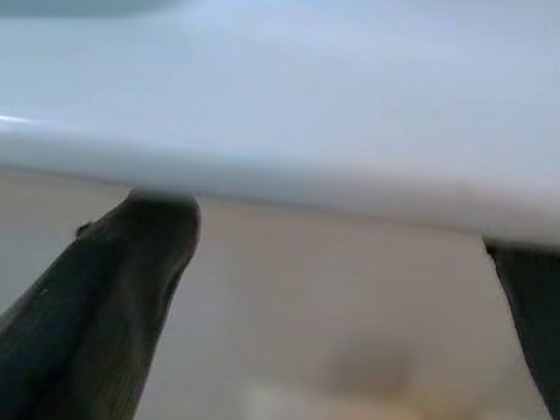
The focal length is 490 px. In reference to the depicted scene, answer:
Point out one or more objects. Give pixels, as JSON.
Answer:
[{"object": "door shelf ledge", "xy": [315, 142]}]

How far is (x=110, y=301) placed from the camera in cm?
6.3

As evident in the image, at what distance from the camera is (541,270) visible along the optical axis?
7.1 cm

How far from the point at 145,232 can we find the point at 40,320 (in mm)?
21

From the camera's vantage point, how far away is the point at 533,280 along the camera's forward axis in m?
0.072

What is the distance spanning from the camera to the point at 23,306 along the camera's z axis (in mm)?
62

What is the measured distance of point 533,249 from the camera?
72 millimetres

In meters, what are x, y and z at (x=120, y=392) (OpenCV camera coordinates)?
(-0.022, 0.025, 0.068)

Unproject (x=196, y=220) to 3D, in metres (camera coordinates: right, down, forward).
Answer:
(-0.015, 0.002, 0.091)

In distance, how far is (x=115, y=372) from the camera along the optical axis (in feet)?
0.217

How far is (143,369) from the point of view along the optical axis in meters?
0.075

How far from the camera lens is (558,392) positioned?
0.069 metres
